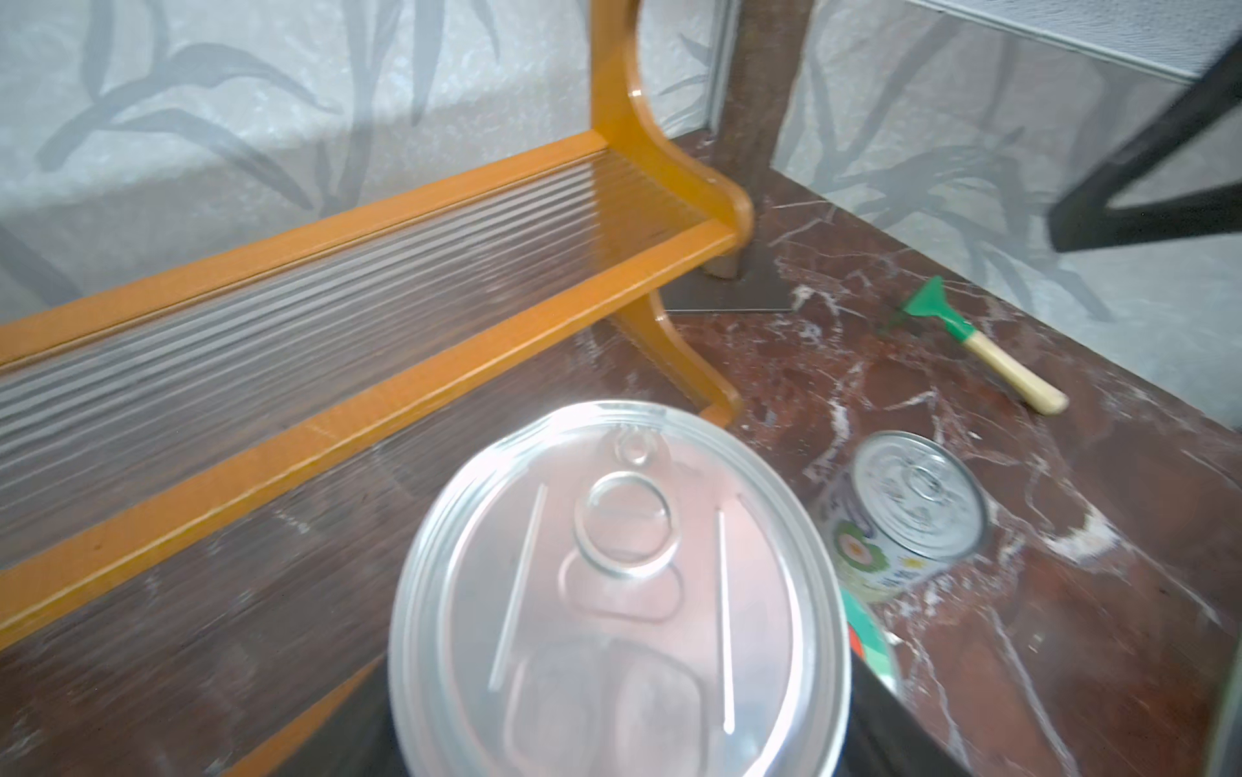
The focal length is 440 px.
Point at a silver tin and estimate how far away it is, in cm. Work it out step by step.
Pixel: (618, 613)
Edges: (398, 588), (838, 588)
Size in pixels = 838 − 398 = 440 px
Actual size ≈ 7.4 cm
Distance from the camera = focal length × actual size ÷ size in pixels = 440 × 7.4 ÷ 440 = 7.4 cm
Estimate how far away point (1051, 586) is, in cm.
30.4
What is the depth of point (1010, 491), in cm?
34.5
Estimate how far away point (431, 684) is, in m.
0.064
